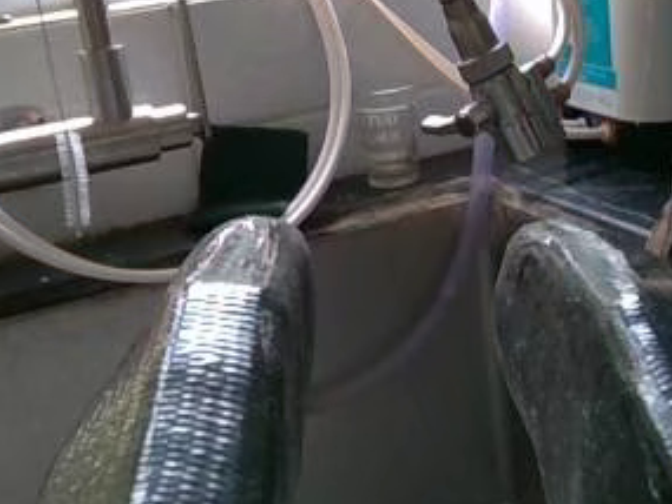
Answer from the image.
Q: Taking 50 inches as the threshold, is pixel 121,48 beyond it from the camera?
A: no
Q: Which one is farther, camera-wise: pixel 354,215 or pixel 567,300?
A: pixel 354,215
Q: Say which is more distant from the camera: pixel 482,408 or pixel 123,74.
A: pixel 482,408
Q: Determine the distance from pixel 567,300 to pixel 123,74.
A: around 17.2 inches
Q: Estimate the camera's range to pixel 392,302.
A: around 22.0 inches
Q: What's the distance between pixel 121,48 and pixel 392,302?
A: around 8.3 inches
Q: Distance, pixel 154,220 to pixel 482,408?
A: around 9.2 inches
Q: I need to know if pixel 154,220 is closer than 15 inches to the camera.
A: no
